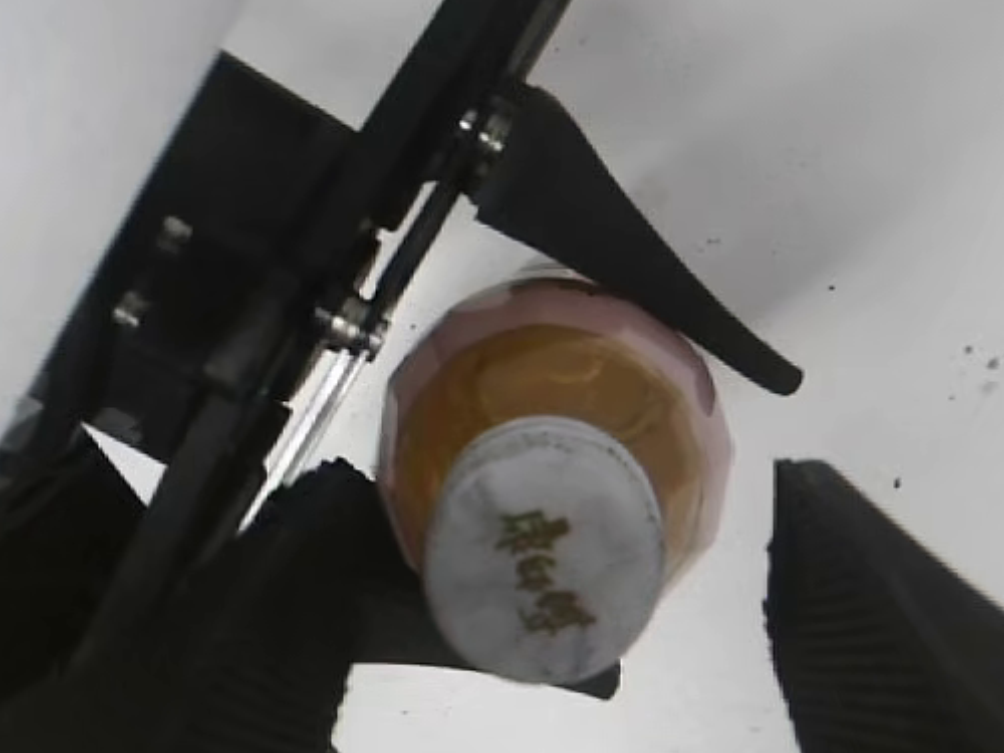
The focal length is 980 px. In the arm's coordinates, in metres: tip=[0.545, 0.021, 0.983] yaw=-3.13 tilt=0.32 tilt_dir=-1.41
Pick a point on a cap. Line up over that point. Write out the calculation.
Cap: at (543, 557)
Where the gripper would land: (567, 538)
Gap right in the picture ~ -0.003 m
Gap up in the picture ~ 0.003 m
Picture right, in the arm's axes = (cos(yaw), sin(yaw)) = (cos(-3.13), sin(-3.13)) = (-1.000, -0.012)
Picture up, in the arm's axes = (-sin(yaw), cos(yaw)) = (0.012, -1.000)
Move = gap right * picture right + gap up * picture up = -0.003 * (-1.000, -0.012) + 0.003 * (0.012, -1.000) = (0.003, -0.003) m
Target = tip + move = (0.545, 0.021) + (0.003, -0.003) = (0.548, 0.018) m
Distance to move = sqrt(0.003**2 + (-0.003)**2) = 0.004 m
Lined up to begin with (within 0.02 m)? 0.004 < 0.02, so yes
